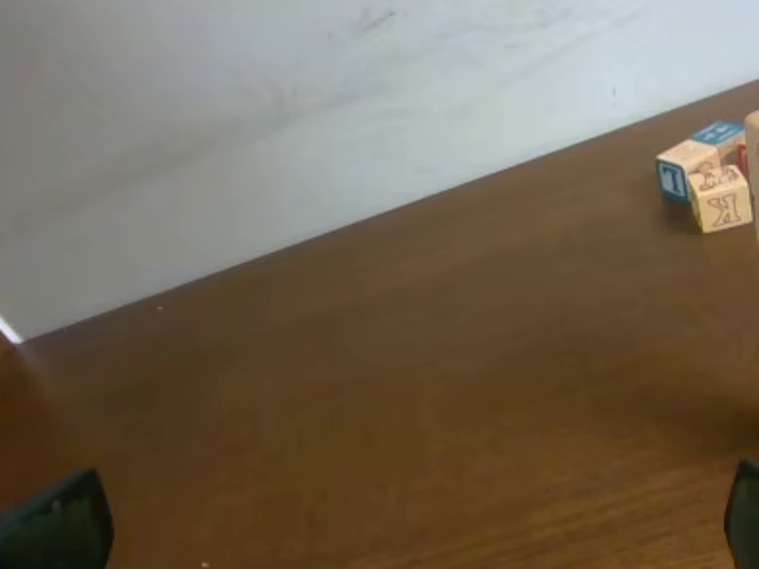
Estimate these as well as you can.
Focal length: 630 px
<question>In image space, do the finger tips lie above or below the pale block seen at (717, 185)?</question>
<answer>below</answer>
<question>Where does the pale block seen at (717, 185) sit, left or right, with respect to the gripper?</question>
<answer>right</answer>
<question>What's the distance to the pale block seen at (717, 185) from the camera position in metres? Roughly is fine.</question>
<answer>approx. 0.39 metres</answer>
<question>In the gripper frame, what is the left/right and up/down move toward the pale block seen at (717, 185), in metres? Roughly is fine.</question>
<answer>0.18 metres to the right, 0.05 metres down</answer>
